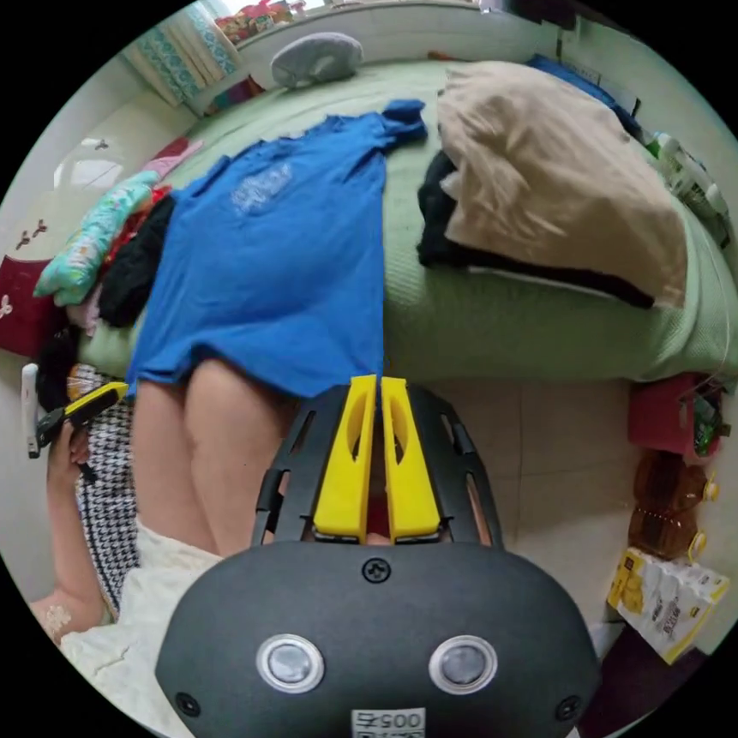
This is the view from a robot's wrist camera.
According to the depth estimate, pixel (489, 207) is 14 cm from the camera.
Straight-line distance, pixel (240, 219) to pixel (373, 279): 27 cm.
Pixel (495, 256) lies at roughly 17 cm from the camera.
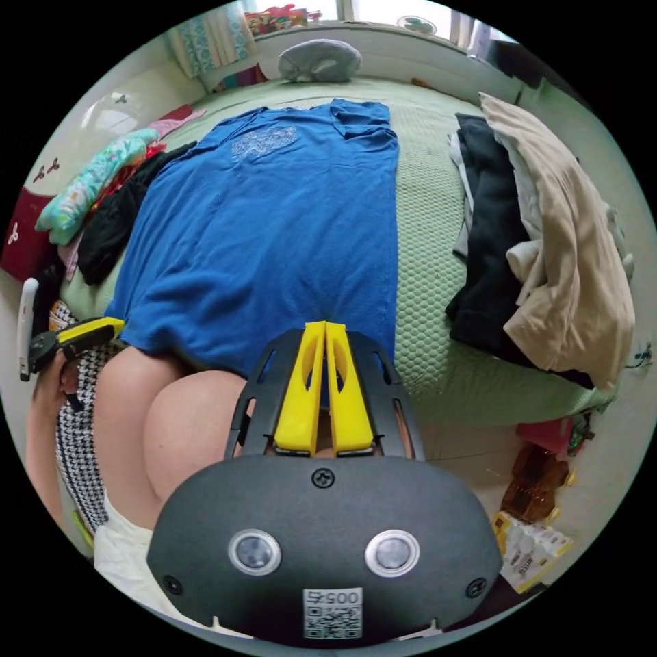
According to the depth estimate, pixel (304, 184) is 18 cm from the camera.
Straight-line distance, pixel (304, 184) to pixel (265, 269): 12 cm.
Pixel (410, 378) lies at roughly 15 cm from the camera.
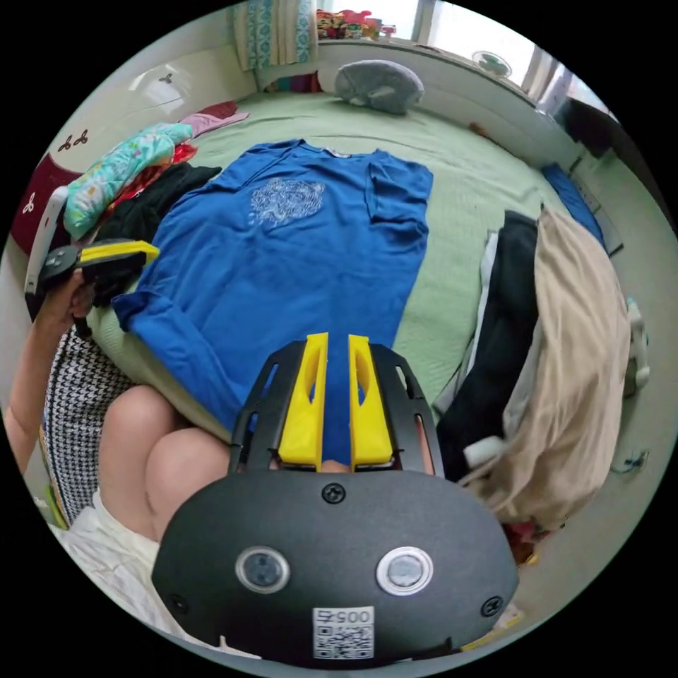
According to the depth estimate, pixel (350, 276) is 22 cm from the camera.
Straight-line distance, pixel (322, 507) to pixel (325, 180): 38 cm.
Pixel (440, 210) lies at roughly 25 cm from the camera.
